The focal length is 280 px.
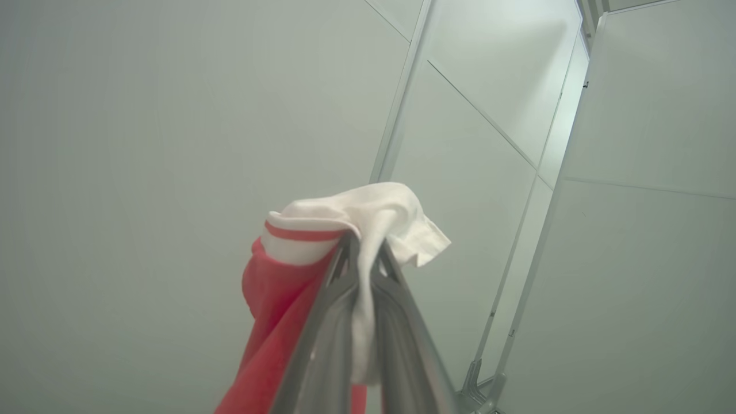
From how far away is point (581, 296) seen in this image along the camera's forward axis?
83.6 cm

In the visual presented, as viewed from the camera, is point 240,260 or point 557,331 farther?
point 557,331

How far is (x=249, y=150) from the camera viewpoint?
515mm

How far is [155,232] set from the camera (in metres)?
0.452

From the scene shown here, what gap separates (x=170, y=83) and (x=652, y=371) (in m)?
1.241

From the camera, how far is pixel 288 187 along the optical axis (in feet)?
1.901

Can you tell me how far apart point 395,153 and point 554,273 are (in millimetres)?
642

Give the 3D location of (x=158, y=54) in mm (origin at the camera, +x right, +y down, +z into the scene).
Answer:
(-305, -242, 399)

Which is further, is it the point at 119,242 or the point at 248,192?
the point at 248,192

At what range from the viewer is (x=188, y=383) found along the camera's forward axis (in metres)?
0.543

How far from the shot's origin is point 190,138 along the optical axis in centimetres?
45.1

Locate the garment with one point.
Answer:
[356,213]

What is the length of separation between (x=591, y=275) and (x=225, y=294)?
988mm

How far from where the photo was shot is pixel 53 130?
348mm

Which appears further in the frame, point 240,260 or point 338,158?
point 338,158

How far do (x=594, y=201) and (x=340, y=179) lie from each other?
0.778 m

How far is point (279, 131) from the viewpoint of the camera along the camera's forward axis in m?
0.540

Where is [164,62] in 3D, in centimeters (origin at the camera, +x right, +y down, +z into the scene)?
(-30.0, -23.4, 40.5)
